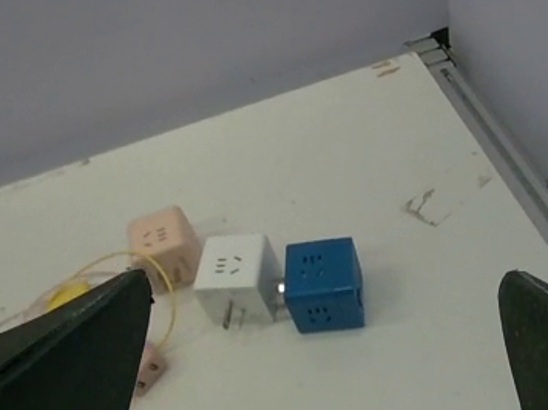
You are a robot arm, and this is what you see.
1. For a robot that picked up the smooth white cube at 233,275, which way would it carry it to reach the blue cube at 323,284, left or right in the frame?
right
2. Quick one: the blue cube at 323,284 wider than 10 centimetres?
No.
